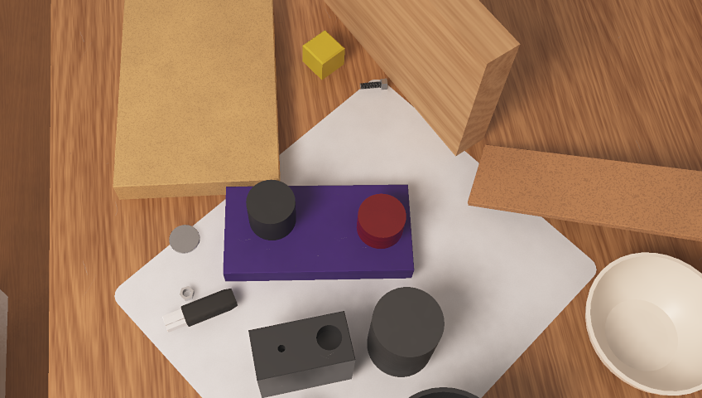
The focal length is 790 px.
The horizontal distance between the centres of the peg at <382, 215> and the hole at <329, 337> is 0.11 m.
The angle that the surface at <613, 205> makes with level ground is 19 degrees.
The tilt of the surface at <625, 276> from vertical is 32 degrees.
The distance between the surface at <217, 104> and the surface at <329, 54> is 0.11 m.
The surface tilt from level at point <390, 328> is 0 degrees.
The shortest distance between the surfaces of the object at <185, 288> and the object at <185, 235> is 0.03 m.
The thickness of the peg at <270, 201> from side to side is 0.04 m.
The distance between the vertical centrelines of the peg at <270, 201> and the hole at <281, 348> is 0.11 m.
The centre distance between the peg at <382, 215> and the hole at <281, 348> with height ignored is 0.13 m.
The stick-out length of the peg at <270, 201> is 0.03 m.
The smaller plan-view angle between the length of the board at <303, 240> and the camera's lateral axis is 2 degrees.
